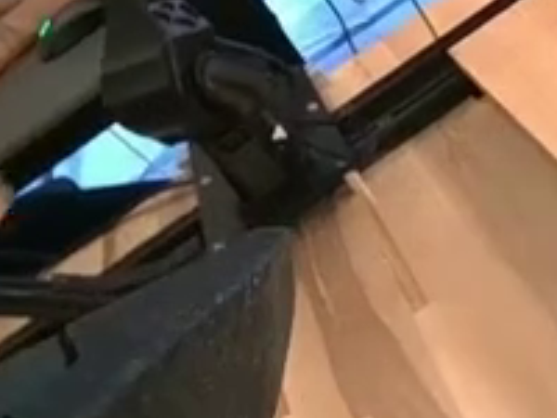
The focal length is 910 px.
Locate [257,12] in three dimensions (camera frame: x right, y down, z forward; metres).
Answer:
(-0.021, -0.215, 0.995)

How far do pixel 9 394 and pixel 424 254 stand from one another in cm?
50.9

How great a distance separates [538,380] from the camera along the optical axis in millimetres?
443

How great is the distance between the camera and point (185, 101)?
62.3 centimetres

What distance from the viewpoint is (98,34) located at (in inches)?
44.74

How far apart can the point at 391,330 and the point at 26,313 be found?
0.286 m

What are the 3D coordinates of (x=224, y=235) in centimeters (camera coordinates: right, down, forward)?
(-3.6, 1.8, 68.5)

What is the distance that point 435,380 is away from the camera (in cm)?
48.7

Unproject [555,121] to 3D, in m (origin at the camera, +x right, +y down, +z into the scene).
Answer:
(0.160, -0.050, 0.504)

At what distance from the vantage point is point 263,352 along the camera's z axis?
0.100 m

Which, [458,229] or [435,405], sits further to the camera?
[458,229]

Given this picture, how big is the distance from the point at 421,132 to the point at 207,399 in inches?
23.73

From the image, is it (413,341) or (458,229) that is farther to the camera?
(458,229)

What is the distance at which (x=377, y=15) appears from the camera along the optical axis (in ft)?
9.694

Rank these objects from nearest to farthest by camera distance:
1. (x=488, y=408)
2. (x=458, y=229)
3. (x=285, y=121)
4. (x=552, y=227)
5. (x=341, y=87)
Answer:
(x=488, y=408) < (x=552, y=227) < (x=458, y=229) < (x=285, y=121) < (x=341, y=87)

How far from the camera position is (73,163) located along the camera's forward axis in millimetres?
1088

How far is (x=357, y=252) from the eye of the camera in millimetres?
614

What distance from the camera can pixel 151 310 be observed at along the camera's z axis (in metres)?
0.084

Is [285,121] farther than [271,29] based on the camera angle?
No

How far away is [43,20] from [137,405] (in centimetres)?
121.3

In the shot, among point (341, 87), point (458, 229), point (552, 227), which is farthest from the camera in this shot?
point (341, 87)

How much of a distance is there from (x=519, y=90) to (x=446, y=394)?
0.194 metres

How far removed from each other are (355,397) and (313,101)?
30.5cm
